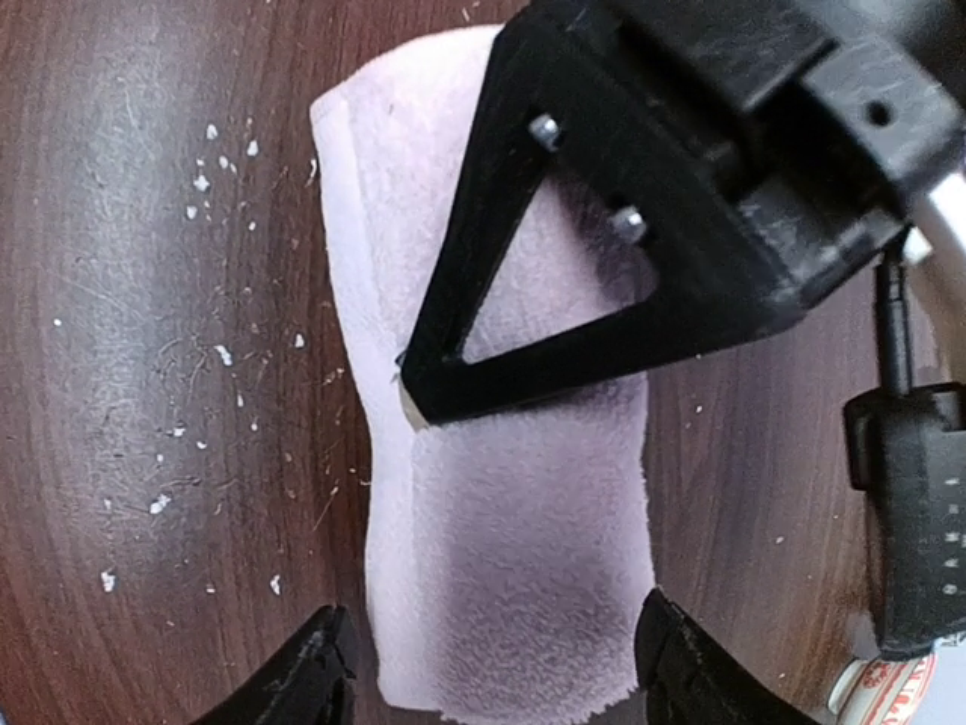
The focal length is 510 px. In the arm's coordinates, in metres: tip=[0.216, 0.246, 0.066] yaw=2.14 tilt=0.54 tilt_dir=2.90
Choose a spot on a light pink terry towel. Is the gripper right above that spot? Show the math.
Light pink terry towel: pixel (510, 574)
Going straight down, the gripper lands at: (474, 604)
Gap right in the picture ≈ 0.008 m
Gap up in the picture ≈ 0.007 m
Picture right, in the arm's axes = (cos(yaw), sin(yaw)) = (cos(2.14), sin(2.14)) = (-0.539, 0.842)
Picture up, in the arm's axes = (-sin(yaw), cos(yaw)) = (-0.842, -0.539)
Move = gap right · picture right + gap up · picture up = 0.008 · (-0.539, 0.842) + 0.007 · (-0.842, -0.539) = (-0.010, 0.003) m
New position = tip + move = (0.216, 0.246) + (-0.010, 0.003) = (0.206, 0.249) m
Length of the move = √((-0.010)² + 0.003²) = 0.010 m
Lined up (within 0.02 m)? 0.010 < 0.02, so yes
